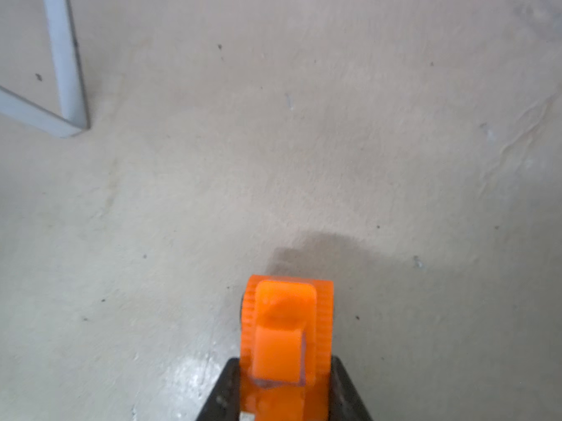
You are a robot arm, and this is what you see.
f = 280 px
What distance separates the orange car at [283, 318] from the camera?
~3.1 in
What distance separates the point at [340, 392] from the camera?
~3.0 in
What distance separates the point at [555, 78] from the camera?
~4.1 in
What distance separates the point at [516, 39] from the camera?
~4.3 in
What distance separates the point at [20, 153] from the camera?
~5.6 in
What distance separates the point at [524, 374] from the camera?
~3.7 in
